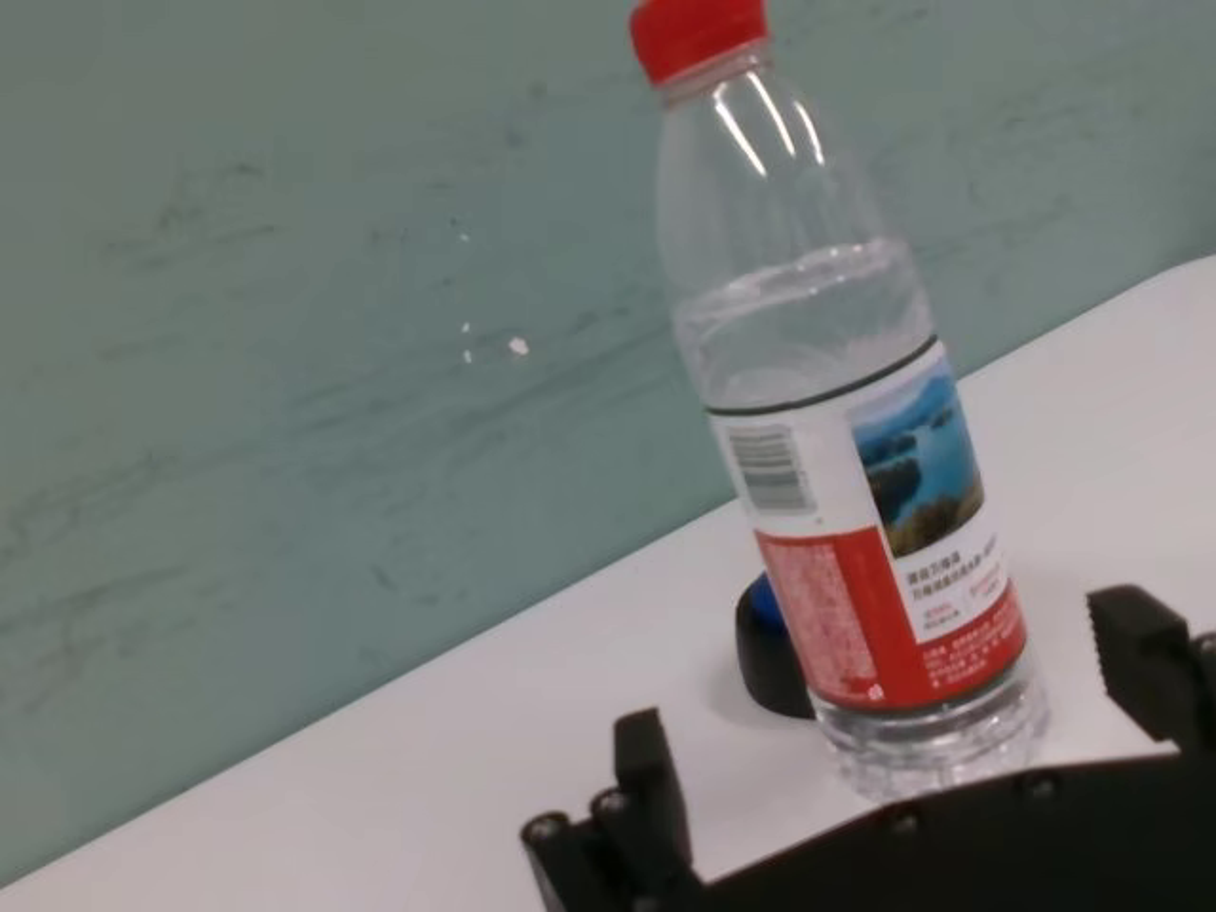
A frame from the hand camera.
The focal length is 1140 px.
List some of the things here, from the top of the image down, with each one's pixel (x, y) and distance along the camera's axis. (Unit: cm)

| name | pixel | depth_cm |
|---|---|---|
| clear plastic water bottle | [819, 369] | 27.8 |
| black and blue object | [770, 669] | 39.6 |

